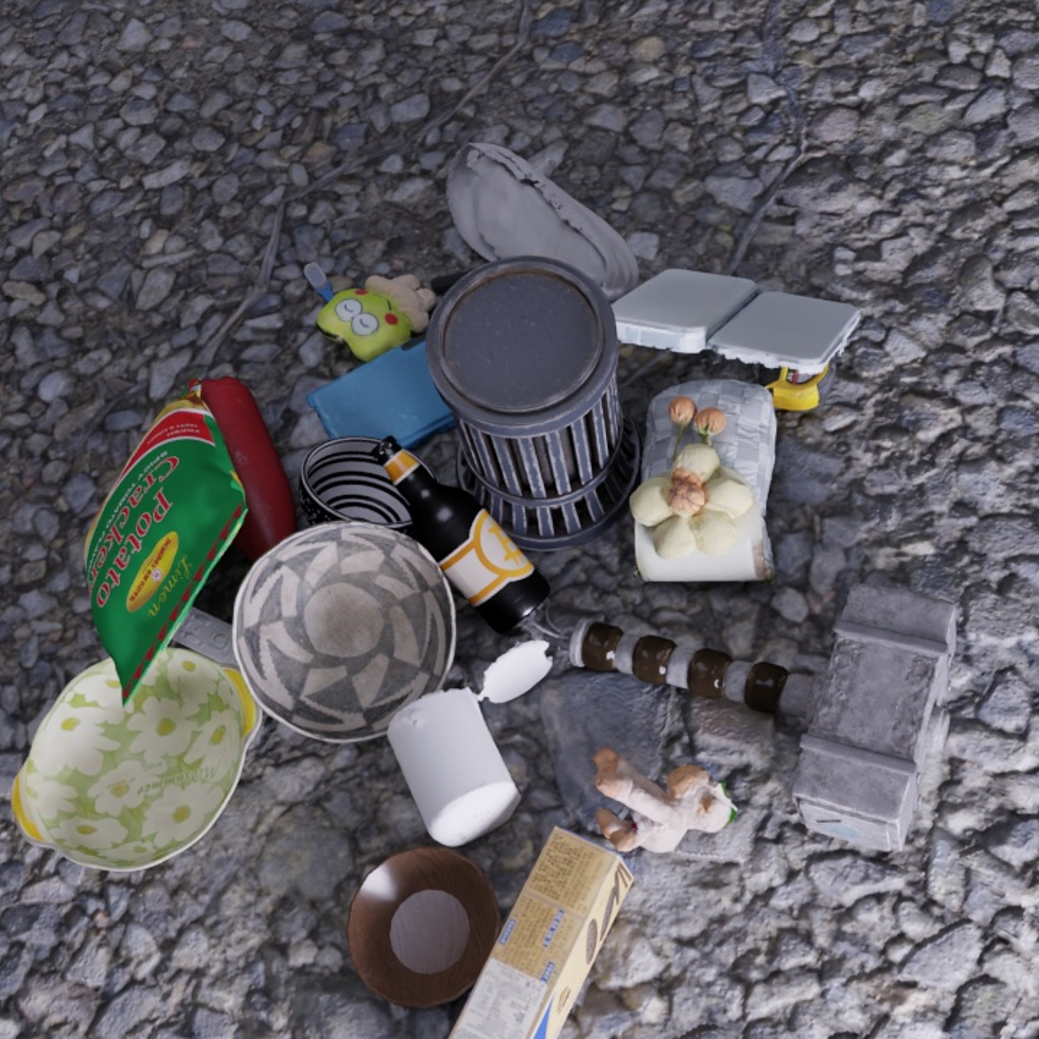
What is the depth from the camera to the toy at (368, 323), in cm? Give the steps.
Opposite edges: (315, 317), (429, 317)
Physical size parallel to the image plane: about 10.8 cm
Size in the image = 429 - 315 = 114 px
Focal length: about 1320 px
Distance = focal length * physical size / size in the image = 1320 * 10.8 / 114 = 125.1 cm
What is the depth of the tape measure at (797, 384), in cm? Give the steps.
Opposite edges: (774, 406), (828, 365)
Physical size parallel to the image plane: about 5.8 cm
Size in the image = sqrt((828 - 774)^2 + (406 - 365)^2) = 68 px
Distance = focal length * physical size / size in the image = 1320 * 5.8 / 68 = 112.6 cm
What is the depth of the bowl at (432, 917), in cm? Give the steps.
Opposite edges: (421, 846), (421, 1009)
Physical size parallel to the image plane: about 12.1 cm
Size in the image = 1009 - 846 = 163 px
Distance = focal length * physical size / size in the image = 1320 * 12.1 / 163 = 98.0 cm
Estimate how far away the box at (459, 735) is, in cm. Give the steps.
Opposite edges: (391, 749), (552, 658)
Physical size parallel to the image plane: about 14.2 cm
Size in the image = sqrt((552 - 391)^2 + (749 - 658)^2) = 185 px
Distance = focal length * physical size / size in the image = 1320 * 14.2 / 185 = 101.3 cm
